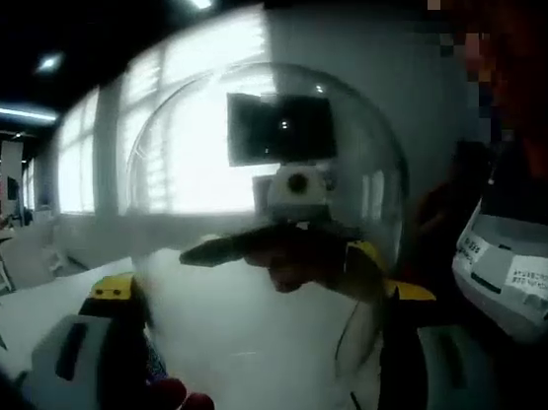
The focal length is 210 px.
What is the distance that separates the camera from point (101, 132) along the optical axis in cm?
182.8

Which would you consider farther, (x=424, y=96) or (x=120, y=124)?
(x=120, y=124)

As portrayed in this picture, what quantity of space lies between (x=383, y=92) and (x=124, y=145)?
2383mm

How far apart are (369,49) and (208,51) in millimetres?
1381

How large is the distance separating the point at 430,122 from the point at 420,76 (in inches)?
14.16

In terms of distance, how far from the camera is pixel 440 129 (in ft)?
3.231

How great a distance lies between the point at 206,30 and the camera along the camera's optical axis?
1436mm

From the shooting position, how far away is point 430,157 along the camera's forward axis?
1.037 meters

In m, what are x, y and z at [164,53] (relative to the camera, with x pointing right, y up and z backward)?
(-1.174, 1.611, -1.573)

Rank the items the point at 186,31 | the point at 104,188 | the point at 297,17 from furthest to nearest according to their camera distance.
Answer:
the point at 104,188 > the point at 186,31 > the point at 297,17

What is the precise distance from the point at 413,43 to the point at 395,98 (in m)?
0.583

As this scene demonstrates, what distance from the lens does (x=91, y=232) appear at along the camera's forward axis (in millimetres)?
1941

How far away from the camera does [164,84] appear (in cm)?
158.8

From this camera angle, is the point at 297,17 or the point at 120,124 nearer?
the point at 297,17

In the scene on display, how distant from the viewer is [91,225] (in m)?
1.931

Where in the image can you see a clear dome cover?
(261, 158)

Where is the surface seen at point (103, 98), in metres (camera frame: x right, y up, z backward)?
(-2.306, 1.400, -1.823)

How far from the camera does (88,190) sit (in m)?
1.925
